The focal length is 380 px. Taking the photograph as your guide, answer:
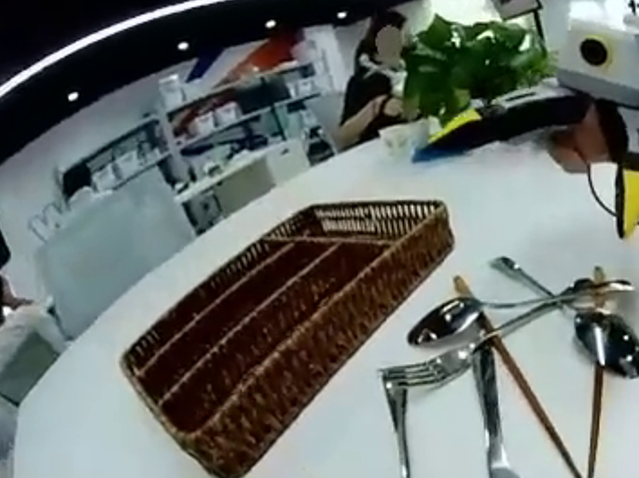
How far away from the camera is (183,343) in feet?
1.235

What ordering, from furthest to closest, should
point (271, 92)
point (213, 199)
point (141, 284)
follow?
point (271, 92), point (213, 199), point (141, 284)

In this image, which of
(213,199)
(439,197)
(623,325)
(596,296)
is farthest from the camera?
(213,199)

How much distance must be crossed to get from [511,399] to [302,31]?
218.85 inches

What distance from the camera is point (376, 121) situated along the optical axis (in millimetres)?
1503

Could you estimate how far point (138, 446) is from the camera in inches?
12.56

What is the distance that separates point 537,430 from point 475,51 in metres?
0.656

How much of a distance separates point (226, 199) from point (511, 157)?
269.9 centimetres

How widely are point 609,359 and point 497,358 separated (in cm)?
8.1

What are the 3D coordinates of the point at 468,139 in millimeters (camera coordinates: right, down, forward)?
(106, -80, 270)

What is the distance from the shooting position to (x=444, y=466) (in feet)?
0.580

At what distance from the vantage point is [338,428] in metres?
0.240

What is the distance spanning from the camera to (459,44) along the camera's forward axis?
0.635 metres

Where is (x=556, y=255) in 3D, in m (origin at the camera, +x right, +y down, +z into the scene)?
(0.228, 0.007, 0.321)

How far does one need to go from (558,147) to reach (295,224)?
14.67 inches

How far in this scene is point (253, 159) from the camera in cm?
291.7

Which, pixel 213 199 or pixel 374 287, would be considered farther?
pixel 213 199

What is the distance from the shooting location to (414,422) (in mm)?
215

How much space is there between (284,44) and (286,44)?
2.7 cm

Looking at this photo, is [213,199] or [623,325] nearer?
[623,325]

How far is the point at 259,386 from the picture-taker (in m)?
0.247

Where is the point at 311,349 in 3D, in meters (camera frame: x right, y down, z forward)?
(-0.007, 0.081, 0.278)
